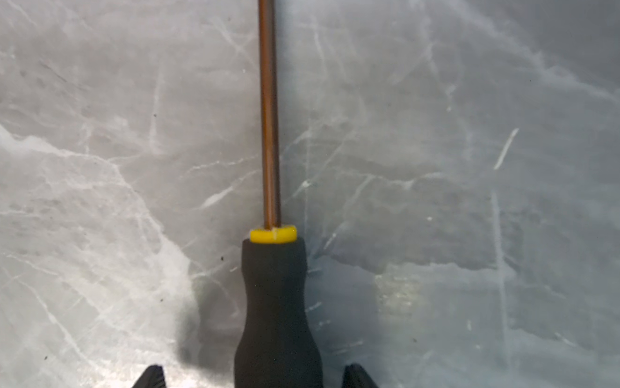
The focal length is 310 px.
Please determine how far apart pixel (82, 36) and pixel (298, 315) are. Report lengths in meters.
0.104 m
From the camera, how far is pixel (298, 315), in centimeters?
8.6 cm
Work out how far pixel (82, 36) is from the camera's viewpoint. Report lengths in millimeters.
91 mm
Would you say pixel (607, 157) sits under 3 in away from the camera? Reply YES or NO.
NO
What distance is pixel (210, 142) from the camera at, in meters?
0.096 m
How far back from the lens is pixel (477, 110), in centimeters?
10.0 cm
